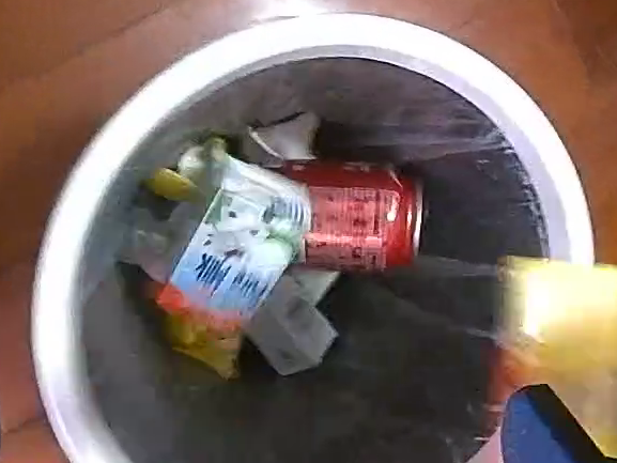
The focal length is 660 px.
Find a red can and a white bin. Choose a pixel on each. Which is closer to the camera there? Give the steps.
Red can: at (364, 214), depth ~ 35.6 cm
White bin: at (71, 333), depth ~ 24.2 cm
Compare the depths: 24.2 < 35.6
Answer: white bin
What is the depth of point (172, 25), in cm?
50.8
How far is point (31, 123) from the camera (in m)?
0.492
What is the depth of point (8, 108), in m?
0.487
